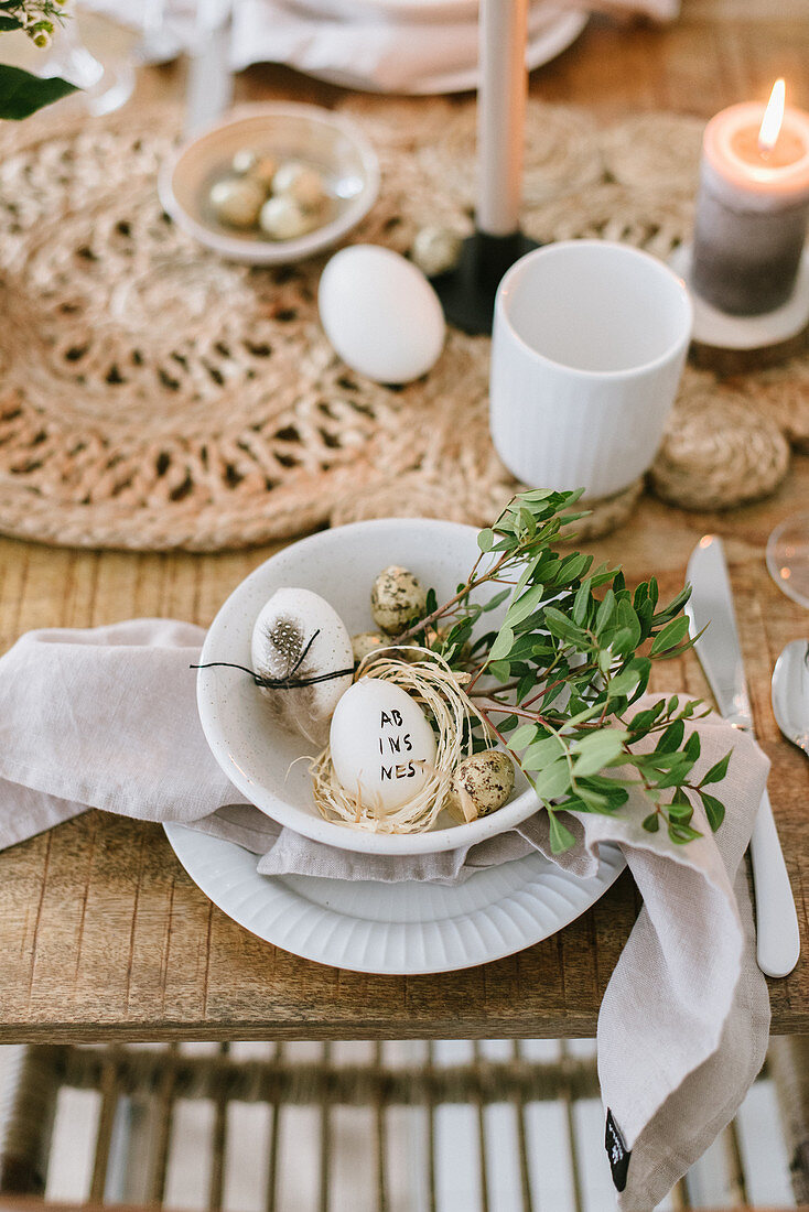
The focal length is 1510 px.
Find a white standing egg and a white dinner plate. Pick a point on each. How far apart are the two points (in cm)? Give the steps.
White standing egg: at (302, 659), depth ≈ 61.6 cm
White dinner plate: at (394, 908), depth ≈ 60.9 cm
Gap across the image ≈ 10.6 cm
Depth gap = 61.6 - 60.9 = 0.7 cm
Distance = sqrt(gap across the image^2 + depth gap^2) = sqrt(10.6^2 + 0.7^2) = 10.6 cm
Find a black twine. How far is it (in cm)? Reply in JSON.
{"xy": [281, 680], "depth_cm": 62.0}
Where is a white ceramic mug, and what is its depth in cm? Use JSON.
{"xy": [584, 364], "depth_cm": 75.3}
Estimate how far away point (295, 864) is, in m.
0.601
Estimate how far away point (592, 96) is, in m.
0.949
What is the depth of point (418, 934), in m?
0.598
